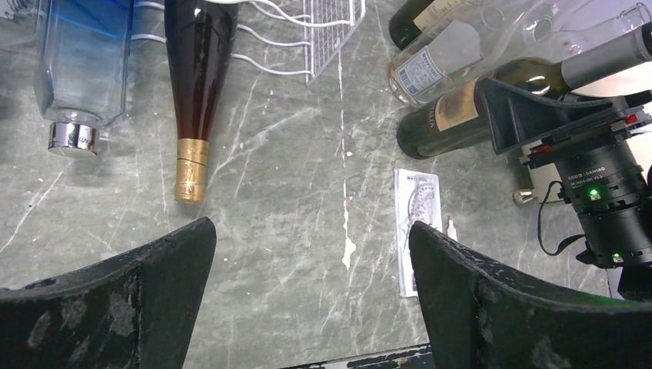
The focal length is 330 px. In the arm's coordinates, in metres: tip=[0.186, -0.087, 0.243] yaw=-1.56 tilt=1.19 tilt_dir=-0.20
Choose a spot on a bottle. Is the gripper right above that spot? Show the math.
Bottle: at (200, 21)
Spot straight below the gripper: (219, 250)
Error right in the picture ~ -0.049 m
Error up in the picture ~ 0.221 m
Picture right, in the arm's axes = (cos(yaw), sin(yaw)) = (cos(-1.56), sin(-1.56)) = (0.011, -1.000)
Picture up, in the arm's axes = (-sin(yaw), cos(yaw)) = (1.000, 0.011)
Move = error right * picture right + error up * picture up = -0.049 * (0.011, -1.000) + 0.221 * (1.000, 0.011) = (0.220, 0.051) m
Goal = tip + move = (0.186, -0.087) + (0.220, 0.051) = (0.406, -0.036) m
Distance to move = sqrt(0.220**2 + 0.051**2) = 0.226 m
Lined up (within 0.02 m)? 0.226 >= 0.02, so no
